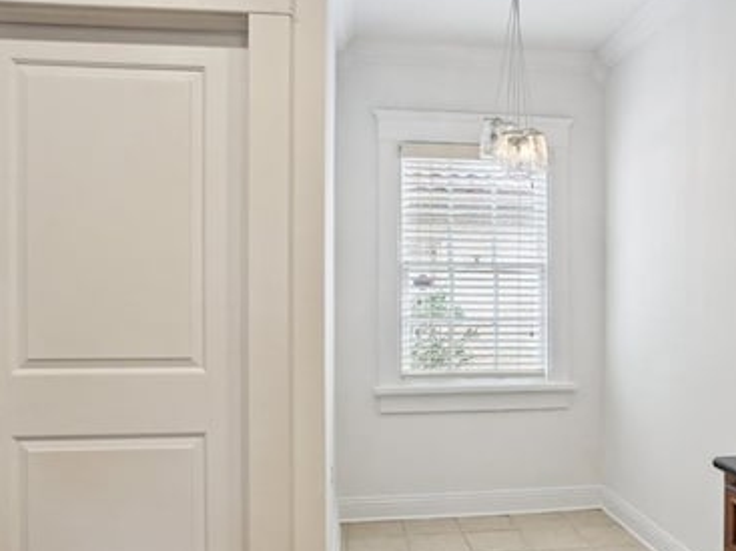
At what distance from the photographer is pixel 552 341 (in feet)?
13.9

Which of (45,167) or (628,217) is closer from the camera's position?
(45,167)

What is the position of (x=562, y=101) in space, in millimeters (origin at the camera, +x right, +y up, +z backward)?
(1223, 1092, -4207)

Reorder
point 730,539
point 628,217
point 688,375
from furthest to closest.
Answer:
point 628,217, point 688,375, point 730,539

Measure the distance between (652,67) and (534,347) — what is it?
178 centimetres

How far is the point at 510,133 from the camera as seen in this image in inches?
119

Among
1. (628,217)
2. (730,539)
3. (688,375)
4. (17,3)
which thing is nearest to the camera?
(730,539)

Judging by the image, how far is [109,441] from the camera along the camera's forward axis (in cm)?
224

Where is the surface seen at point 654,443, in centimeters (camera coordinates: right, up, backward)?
(151, -89, -346)

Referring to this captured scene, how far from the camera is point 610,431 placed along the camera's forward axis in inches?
161

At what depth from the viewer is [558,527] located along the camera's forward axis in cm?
384

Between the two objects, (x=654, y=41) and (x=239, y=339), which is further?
(x=654, y=41)

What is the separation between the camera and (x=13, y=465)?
224 cm

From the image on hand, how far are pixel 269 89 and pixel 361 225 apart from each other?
2.03 m

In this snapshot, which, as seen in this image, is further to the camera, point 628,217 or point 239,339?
point 628,217

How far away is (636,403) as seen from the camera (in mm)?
3705

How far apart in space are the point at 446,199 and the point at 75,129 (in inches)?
94.5

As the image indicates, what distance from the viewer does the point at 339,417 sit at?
4.13 metres

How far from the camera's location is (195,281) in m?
2.26

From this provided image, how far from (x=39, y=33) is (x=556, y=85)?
2960 millimetres

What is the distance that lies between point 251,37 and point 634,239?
2.49 metres

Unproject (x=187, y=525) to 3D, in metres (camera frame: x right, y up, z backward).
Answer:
(-0.56, -0.80, -2.25)

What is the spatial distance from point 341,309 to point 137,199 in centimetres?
202
